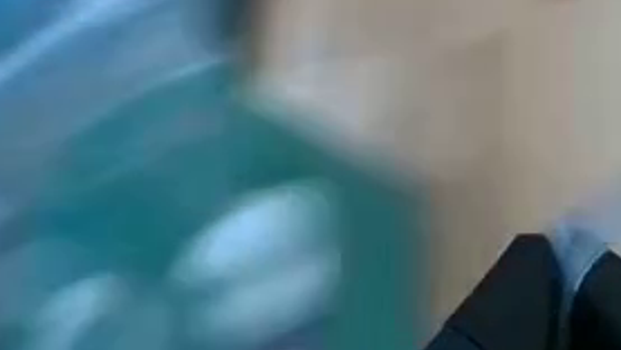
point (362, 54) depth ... 0.446 metres.
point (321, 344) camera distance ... 0.340 metres.
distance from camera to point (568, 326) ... 0.085 metres.
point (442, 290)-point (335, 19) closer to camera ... Point (442, 290).
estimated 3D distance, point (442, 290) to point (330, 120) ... 0.148 metres.
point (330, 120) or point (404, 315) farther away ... Point (330, 120).
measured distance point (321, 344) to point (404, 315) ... 0.041 metres.
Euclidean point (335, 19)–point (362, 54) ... 0.045 metres.
